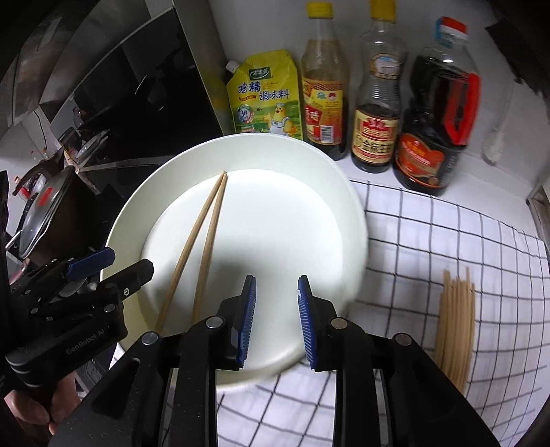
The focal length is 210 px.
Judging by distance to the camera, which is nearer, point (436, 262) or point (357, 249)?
point (357, 249)

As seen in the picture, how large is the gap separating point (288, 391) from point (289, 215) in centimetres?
19.2

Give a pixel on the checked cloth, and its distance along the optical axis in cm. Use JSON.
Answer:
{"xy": [447, 241], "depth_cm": 20.8}

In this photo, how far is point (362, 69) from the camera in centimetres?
18.6

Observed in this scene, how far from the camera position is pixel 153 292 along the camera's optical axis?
0.718ft

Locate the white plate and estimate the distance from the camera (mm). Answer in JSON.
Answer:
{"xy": [347, 193], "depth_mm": 183}

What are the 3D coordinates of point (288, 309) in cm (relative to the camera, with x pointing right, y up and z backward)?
(1.2, -7.0, -19.0)

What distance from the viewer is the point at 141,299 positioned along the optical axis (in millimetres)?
215

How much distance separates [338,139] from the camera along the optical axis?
276mm

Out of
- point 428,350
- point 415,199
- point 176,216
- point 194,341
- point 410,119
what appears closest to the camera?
point 194,341

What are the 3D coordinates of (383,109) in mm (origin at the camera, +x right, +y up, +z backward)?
(133, 156, -205)

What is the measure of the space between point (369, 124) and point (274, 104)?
0.518ft

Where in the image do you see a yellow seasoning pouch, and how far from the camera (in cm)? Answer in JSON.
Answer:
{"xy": [265, 96], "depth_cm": 29.5}

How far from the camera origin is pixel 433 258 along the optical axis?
20.6cm

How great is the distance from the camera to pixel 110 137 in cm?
60.8

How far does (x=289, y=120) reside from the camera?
1.017 ft

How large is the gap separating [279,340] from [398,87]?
31.0 cm

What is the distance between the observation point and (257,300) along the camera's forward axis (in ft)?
0.652

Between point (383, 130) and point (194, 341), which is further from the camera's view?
point (383, 130)

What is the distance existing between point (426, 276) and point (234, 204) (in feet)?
0.834
